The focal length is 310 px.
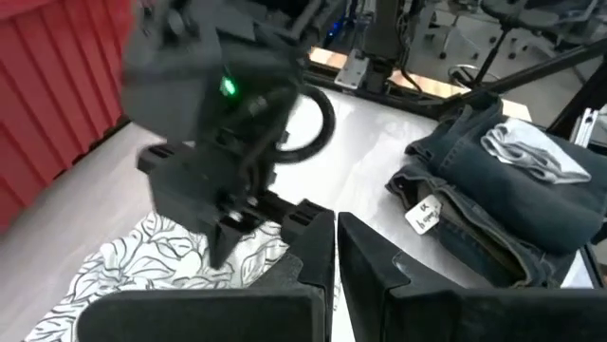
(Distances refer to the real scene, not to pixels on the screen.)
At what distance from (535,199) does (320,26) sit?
0.359 metres

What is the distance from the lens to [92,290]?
31.8cm

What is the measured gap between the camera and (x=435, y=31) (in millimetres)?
3421

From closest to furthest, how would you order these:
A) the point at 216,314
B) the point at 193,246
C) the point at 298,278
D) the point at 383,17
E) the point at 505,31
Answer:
the point at 216,314, the point at 298,278, the point at 193,246, the point at 383,17, the point at 505,31

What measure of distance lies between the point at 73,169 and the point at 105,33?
0.191 m

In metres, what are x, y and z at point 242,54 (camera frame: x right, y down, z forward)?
(-0.034, -0.063, 0.162)

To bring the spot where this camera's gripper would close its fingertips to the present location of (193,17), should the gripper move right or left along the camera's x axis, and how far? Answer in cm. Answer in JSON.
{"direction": "left", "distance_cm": 6.7}

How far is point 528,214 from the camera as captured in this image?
379 mm

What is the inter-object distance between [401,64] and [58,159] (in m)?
0.586

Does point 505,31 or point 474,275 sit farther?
point 505,31

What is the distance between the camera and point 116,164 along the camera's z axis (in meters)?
0.441

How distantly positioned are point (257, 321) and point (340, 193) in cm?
42.7

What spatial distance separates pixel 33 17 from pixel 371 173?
1.494ft

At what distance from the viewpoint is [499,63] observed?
10.374 ft

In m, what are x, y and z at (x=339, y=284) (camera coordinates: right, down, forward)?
(0.038, 0.129, 0.359)

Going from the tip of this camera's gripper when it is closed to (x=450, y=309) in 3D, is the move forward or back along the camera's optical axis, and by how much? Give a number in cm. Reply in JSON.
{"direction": "back", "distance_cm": 7.3}

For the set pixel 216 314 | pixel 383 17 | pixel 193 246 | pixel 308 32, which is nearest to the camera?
pixel 216 314

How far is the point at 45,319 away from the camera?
0.295 meters

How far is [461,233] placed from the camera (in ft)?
1.200

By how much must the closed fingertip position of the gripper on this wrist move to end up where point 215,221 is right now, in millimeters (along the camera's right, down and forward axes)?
(-74, 15, 107)

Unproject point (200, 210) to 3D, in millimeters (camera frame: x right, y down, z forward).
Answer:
(-73, 25, 210)

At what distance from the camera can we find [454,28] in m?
3.364

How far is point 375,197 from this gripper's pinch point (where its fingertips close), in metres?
0.365

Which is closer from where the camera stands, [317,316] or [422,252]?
[317,316]

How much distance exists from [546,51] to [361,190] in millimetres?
4310

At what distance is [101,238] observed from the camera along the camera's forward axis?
360 millimetres

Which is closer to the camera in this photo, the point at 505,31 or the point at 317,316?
the point at 317,316
